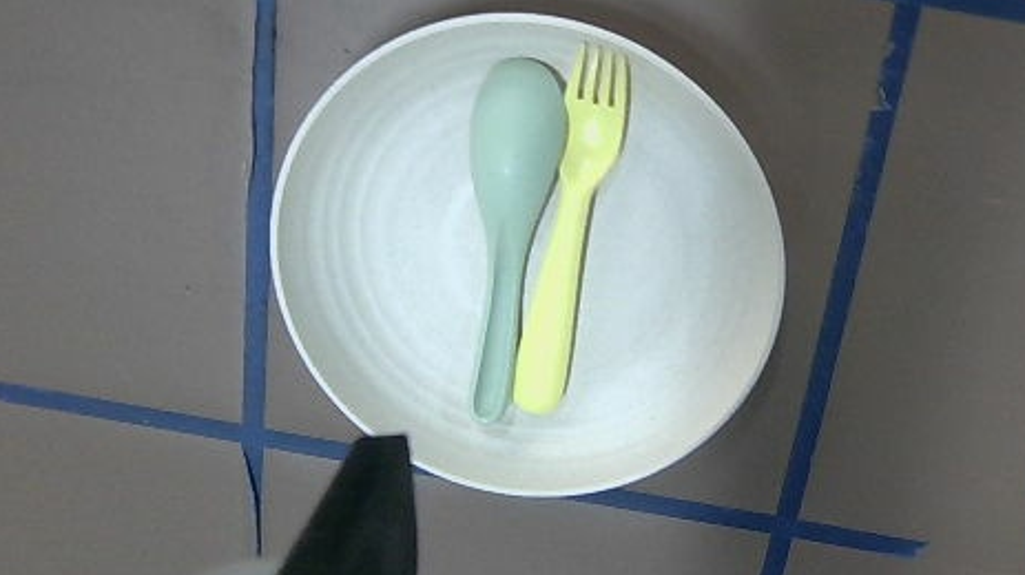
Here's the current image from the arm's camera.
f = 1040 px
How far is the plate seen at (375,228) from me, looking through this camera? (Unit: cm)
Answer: 42 cm.
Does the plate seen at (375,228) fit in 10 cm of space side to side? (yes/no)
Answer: No.
